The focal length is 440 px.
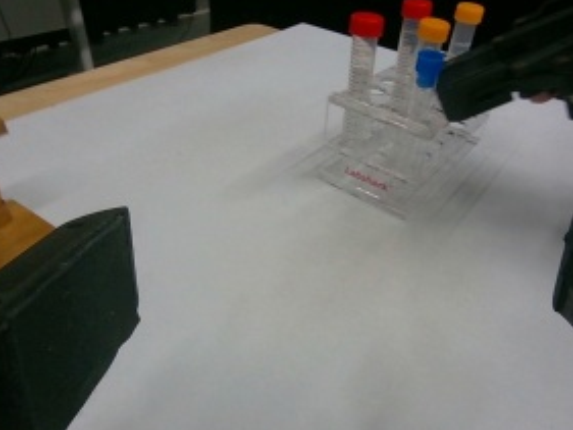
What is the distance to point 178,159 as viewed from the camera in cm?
36.8

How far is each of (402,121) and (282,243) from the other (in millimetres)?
114

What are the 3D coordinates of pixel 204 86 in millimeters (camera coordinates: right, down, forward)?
(-88, -140, 482)

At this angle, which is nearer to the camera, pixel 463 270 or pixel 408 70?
pixel 463 270

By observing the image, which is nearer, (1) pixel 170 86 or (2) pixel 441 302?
(2) pixel 441 302

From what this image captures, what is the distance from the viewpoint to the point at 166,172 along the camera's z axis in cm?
35.5

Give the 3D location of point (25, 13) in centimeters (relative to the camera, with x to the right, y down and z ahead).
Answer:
(-90.1, -69.9, 154.1)

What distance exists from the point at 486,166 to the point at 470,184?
4.0 cm

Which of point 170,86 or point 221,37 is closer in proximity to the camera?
point 170,86

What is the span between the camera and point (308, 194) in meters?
0.342

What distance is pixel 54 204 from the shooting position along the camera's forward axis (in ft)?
1.036

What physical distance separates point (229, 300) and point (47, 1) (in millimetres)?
1737

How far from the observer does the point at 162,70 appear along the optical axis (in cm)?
50.6

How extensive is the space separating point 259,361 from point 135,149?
0.227 m

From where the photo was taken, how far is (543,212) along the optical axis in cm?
34.0

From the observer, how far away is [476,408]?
0.701 feet

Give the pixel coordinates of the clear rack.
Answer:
(390, 143)

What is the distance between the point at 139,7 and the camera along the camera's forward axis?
2270mm
